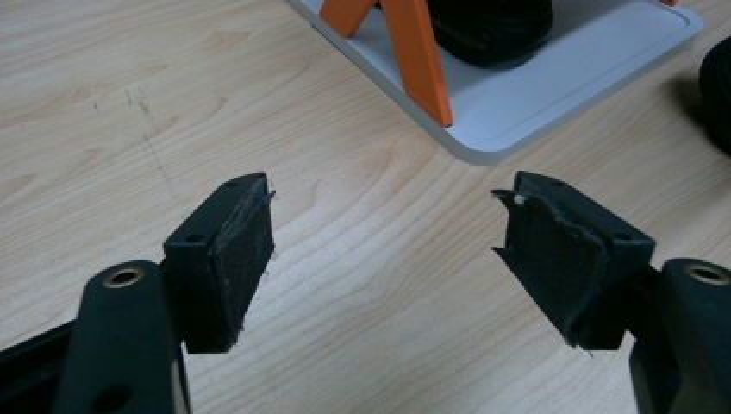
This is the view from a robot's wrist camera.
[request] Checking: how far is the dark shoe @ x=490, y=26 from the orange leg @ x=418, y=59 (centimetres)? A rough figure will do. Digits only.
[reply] 7
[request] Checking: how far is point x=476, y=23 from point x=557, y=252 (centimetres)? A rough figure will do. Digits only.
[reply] 21
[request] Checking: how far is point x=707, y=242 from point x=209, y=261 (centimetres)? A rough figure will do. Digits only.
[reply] 24
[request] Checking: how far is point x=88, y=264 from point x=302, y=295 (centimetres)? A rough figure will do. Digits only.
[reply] 11
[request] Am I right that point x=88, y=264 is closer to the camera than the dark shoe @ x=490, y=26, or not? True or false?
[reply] true
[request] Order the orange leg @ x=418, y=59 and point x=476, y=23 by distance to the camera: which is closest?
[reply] orange leg @ x=418, y=59
